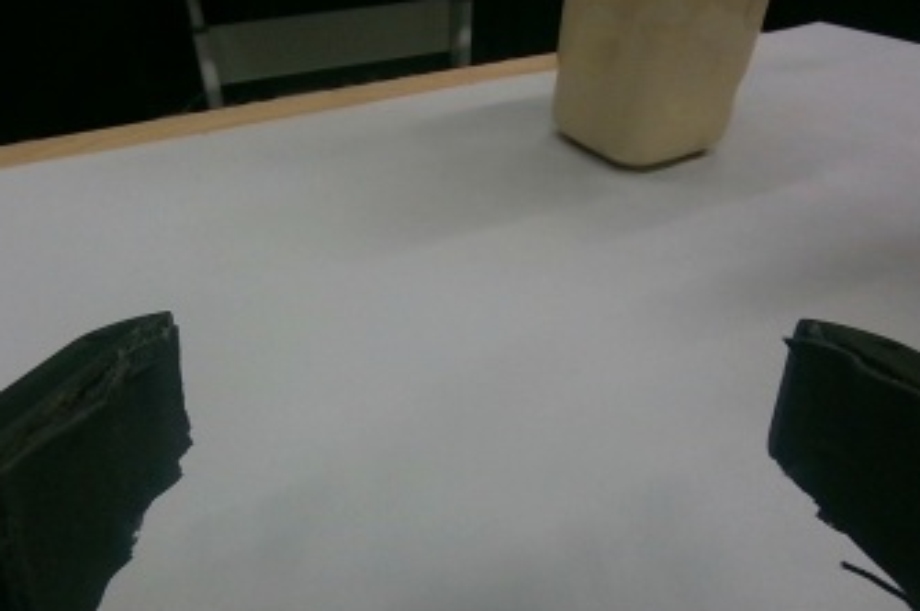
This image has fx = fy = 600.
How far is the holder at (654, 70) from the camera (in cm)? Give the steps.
Real size ≈ 9.7 cm
Edges: (557, 78), (742, 78)
Size in pixels = 742 − 557 = 185 px
Depth = focal length × real size ÷ size in pixels = 600 × 9.7 ÷ 185 = 31.5 cm
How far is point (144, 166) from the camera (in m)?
0.346
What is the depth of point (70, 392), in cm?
6.5
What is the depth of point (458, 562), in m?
0.156
